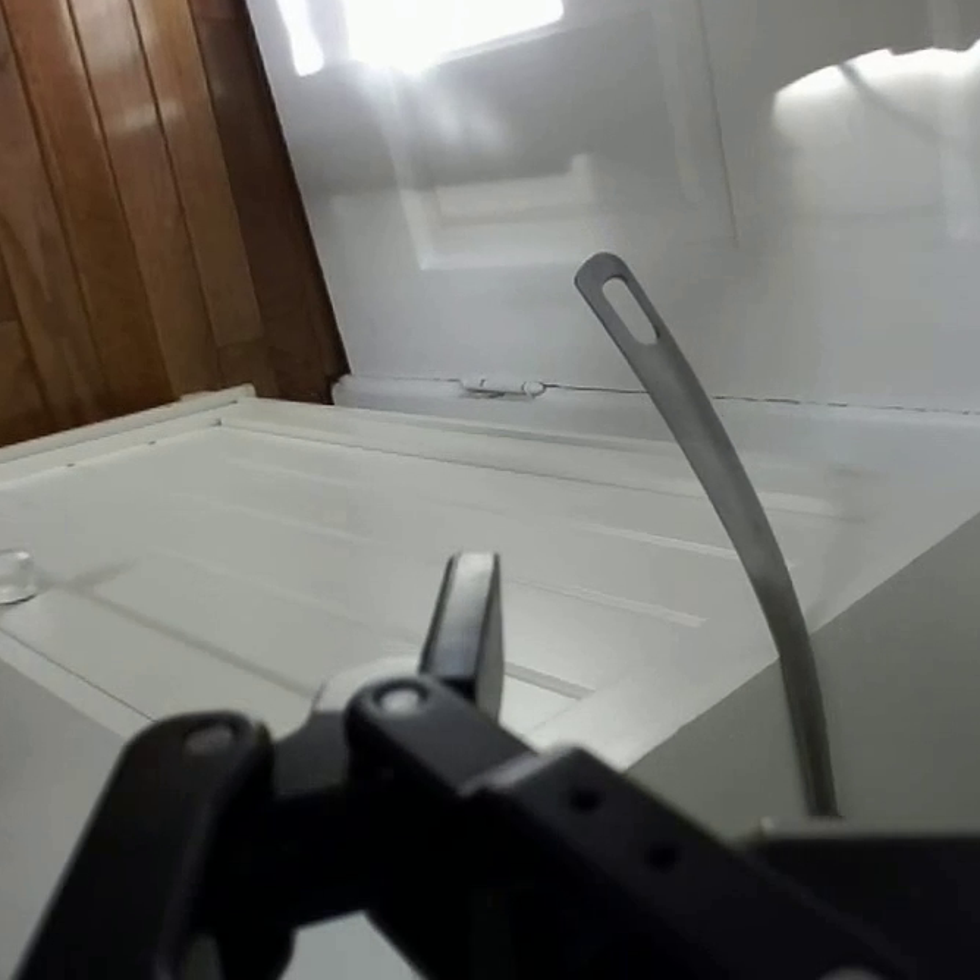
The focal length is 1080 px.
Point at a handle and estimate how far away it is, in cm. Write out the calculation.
Position in the image: (656, 358)
Edge pixels: (606, 253), (831, 761)
Size in the image = sqrt((831 - 606)**2 + (761 - 253)**2) = 556 px
Physical size ~ 18.7 cm
Distance from the camera = focal length * physical size / size in the image = 1080 * 18.7 / 556 = 36.3 cm
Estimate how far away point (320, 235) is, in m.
1.120
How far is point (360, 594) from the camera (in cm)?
49.8
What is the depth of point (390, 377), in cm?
111.8
